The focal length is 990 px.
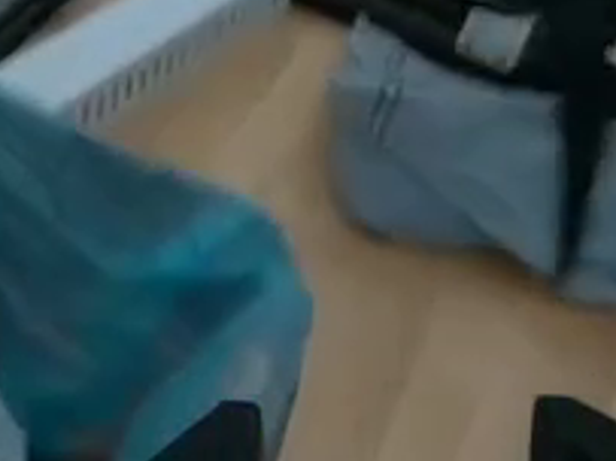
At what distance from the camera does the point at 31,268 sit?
14.37 inches

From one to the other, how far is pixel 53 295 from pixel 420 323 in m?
0.301

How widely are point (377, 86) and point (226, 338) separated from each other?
1.197 feet

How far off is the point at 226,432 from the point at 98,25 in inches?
24.18

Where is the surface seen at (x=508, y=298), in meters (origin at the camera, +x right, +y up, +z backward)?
(0.132, -0.046, -0.647)

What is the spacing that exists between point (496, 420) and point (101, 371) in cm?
28.4

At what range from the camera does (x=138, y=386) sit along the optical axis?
1.242ft

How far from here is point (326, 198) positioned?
2.213 feet

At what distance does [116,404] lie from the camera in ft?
1.267

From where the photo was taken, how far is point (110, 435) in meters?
0.392

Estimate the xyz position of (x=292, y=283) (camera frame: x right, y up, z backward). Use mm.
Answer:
(-5, -17, -309)

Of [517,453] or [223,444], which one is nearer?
[223,444]

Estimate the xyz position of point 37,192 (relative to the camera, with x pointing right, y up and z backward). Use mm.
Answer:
(-95, 13, -348)

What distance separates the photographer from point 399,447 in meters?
0.554

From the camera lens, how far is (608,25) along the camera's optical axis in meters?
0.284

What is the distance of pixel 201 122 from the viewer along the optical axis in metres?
0.698

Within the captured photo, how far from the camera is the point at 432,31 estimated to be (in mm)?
809

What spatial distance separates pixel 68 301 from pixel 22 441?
70 mm

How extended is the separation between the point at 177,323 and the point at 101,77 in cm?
32.8
